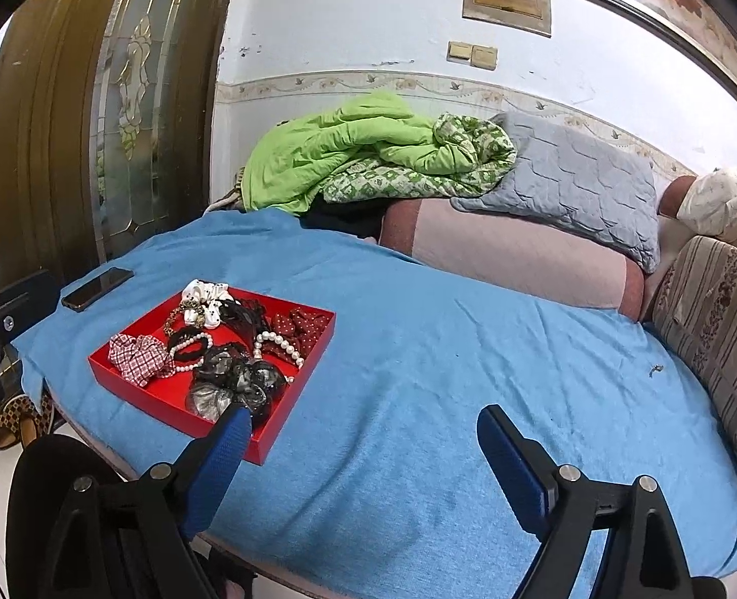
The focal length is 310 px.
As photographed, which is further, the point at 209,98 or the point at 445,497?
the point at 209,98

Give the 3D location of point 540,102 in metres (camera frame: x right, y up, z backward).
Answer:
(0.578, 0.677, -0.776)

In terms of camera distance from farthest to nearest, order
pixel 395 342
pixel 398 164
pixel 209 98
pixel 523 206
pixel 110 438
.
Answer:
pixel 209 98
pixel 398 164
pixel 523 206
pixel 395 342
pixel 110 438

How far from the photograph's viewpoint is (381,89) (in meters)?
0.931

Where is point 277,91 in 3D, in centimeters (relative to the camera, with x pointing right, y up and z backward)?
(-36.9, 86.5, -103.5)

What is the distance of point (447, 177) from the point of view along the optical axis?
30.36 inches

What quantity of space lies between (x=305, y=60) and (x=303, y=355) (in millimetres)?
1195

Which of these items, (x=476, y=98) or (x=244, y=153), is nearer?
(x=476, y=98)

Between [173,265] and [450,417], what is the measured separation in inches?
23.06

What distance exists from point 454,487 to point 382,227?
741mm

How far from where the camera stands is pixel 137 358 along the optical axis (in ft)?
0.843

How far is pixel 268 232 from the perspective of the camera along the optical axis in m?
0.776

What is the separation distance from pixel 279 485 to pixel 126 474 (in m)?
0.172

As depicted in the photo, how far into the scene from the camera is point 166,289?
18.24 inches

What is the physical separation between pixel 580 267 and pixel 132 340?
936 mm

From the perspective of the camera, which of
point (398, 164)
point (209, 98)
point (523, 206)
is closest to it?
point (523, 206)

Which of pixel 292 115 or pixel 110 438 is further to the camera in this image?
pixel 292 115

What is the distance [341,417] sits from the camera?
0.295 metres

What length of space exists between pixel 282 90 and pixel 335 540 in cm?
138.1

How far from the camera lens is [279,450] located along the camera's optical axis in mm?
247

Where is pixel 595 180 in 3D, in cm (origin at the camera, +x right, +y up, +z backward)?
(64.6, 35.3, -66.8)

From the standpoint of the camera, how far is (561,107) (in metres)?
0.756

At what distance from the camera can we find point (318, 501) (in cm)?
20.9
